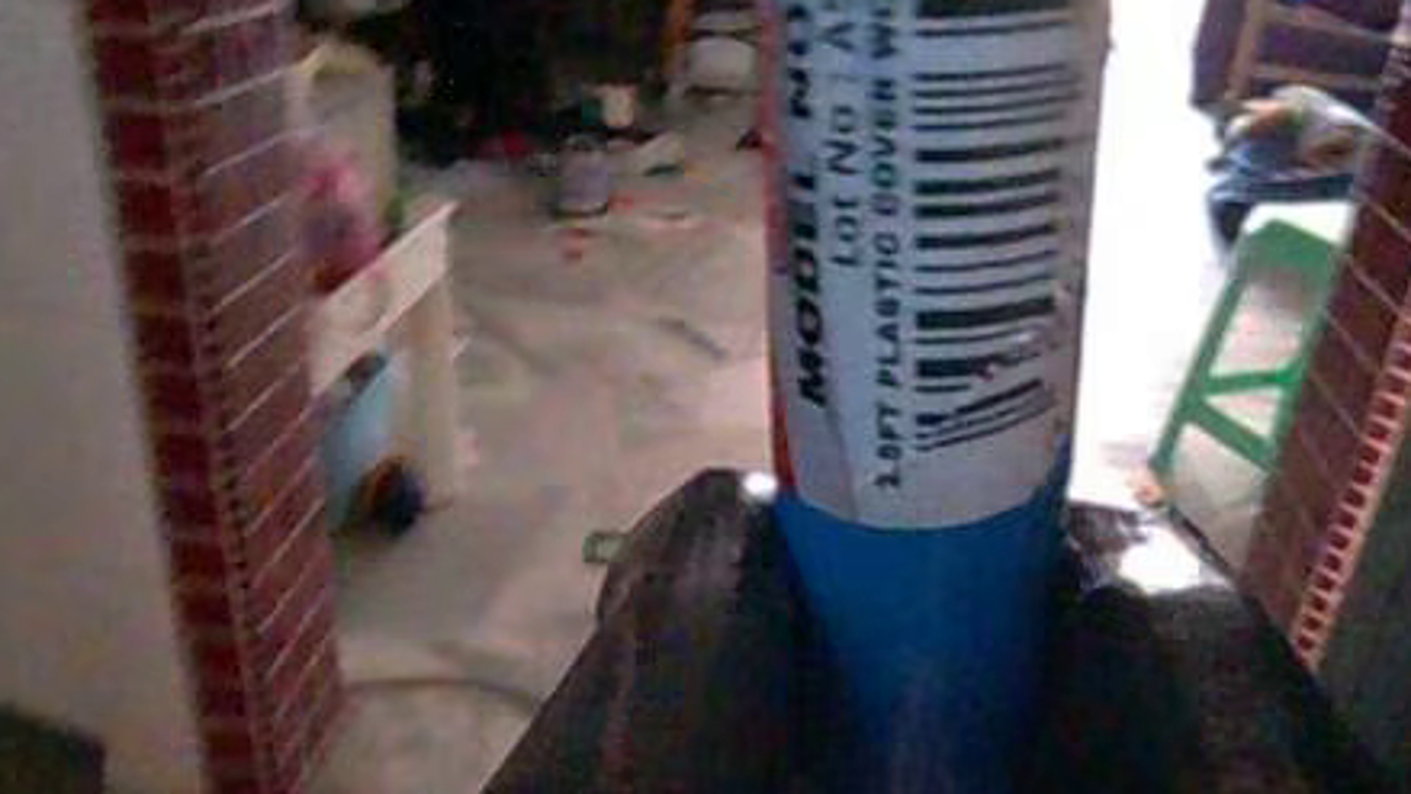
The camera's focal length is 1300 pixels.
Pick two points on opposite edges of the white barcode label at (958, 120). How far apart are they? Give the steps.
Physical span ≈ 1.7 cm
Edges: (769, 120), (1094, 120)
Span in the image = 1094 - 769 = 325 px
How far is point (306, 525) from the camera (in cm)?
113.9
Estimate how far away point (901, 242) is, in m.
0.066
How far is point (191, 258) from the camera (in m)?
0.905
